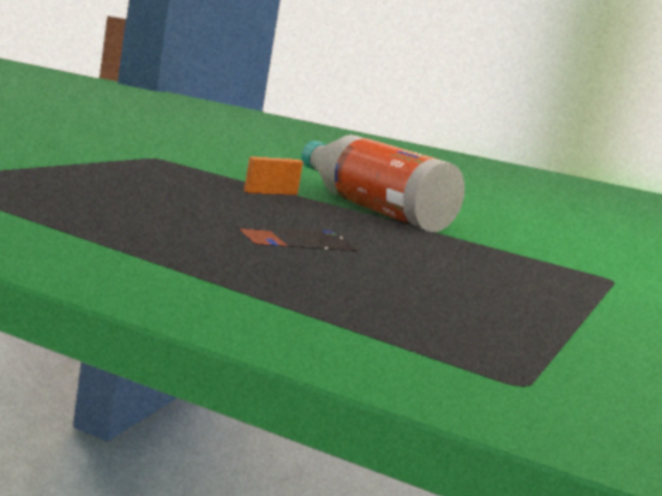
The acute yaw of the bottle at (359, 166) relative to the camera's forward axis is 43°.
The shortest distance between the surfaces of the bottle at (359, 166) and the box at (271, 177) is 2.3 centimetres.
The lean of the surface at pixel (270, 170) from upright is 0°.
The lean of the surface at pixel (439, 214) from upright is 0°.
